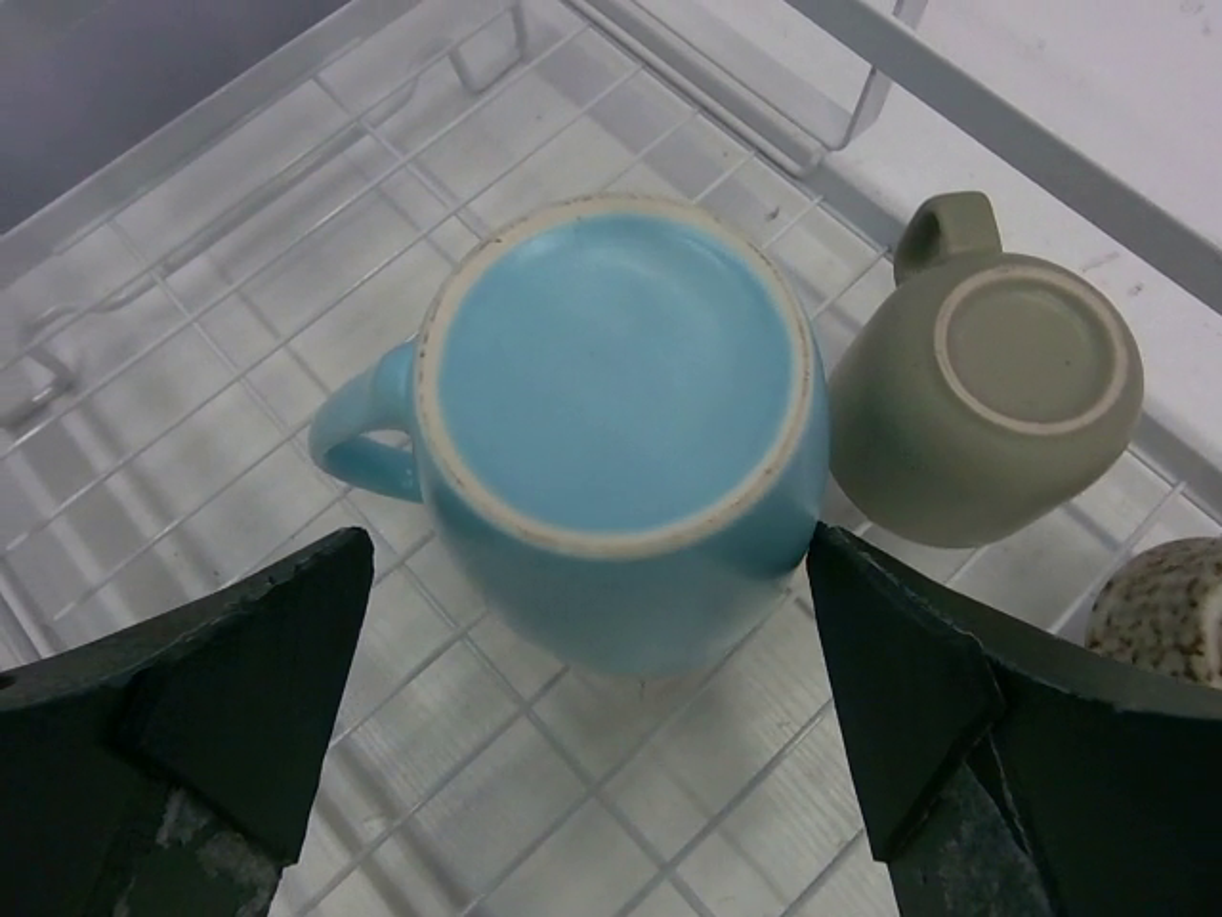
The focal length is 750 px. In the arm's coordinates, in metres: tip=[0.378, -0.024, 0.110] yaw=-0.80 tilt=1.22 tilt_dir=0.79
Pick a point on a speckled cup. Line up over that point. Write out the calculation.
Speckled cup: pixel (1165, 602)
Going straight down, the gripper lands at: (581, 587)
Gap right in the picture ≈ 0.129 m
Gap up in the picture ≈ 0.000 m
Picture right, in the arm's axes = (cos(yaw), sin(yaw)) = (cos(-0.80), sin(-0.80)) = (0.697, -0.717)
Picture up, in the arm's axes = (-sin(yaw), cos(yaw)) = (0.717, 0.697)
Move = gap right * picture right + gap up * picture up = 0.129 * (0.697, -0.717) + 0.000 * (0.717, 0.697) = (0.090, -0.092) m
Target = tip + move = (0.378, -0.024) + (0.090, -0.092) = (0.468, -0.116) m
Distance to move = sqrt(0.090^2 + (-0.092)^2) = 0.129 m
Lined up before moving (within 0.02 m)? 0.129 >= 0.02, so no
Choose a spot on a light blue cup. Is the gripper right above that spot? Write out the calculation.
Light blue cup: pixel (621, 409)
Going straight down, the gripper lands at: (581, 587)
Gap right in the picture ≈ 0.010 m
Gap up in the picture ≈ 0.013 m
Picture right, in the arm's axes = (cos(yaw), sin(yaw)) = (cos(-0.80), sin(-0.80)) = (0.697, -0.717)
Picture up, in the arm's axes = (-sin(yaw), cos(yaw)) = (0.717, 0.697)
Move = gap right * picture right + gap up * picture up = 0.010 * (0.697, -0.717) + 0.013 * (0.717, 0.697) = (0.016, 0.002) m
Target = tip + move = (0.378, -0.024) + (0.016, 0.002) = (0.394, -0.022) m
Distance to move = sqrt(0.016^2 + 0.002^2) = 0.016 m
Lined up (within 0.02 m)? 0.016 < 0.02, so yes
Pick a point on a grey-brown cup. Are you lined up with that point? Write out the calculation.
Grey-brown cup: pixel (993, 392)
Going straight down, the gripper lands at: (581, 587)
Gap right in the picture ≈ 0.086 m
Gap up in the picture ≈ 0.038 m
Picture right, in the arm's axes = (cos(yaw), sin(yaw)) = (cos(-0.80), sin(-0.80)) = (0.697, -0.717)
Picture up, in the arm's axes = (-sin(yaw), cos(yaw)) = (0.717, 0.697)
Move = gap right * picture right + gap up * picture up = 0.086 * (0.697, -0.717) + 0.038 * (0.717, 0.697) = (0.087, -0.035) m
Target = tip + move = (0.378, -0.024) + (0.087, -0.035) = (0.465, -0.059) m
Distance to move = sqrt(0.087^2 + (-0.035)^2) = 0.094 m
Lined up (within 0.02 m)? 0.094 >= 0.02, so no
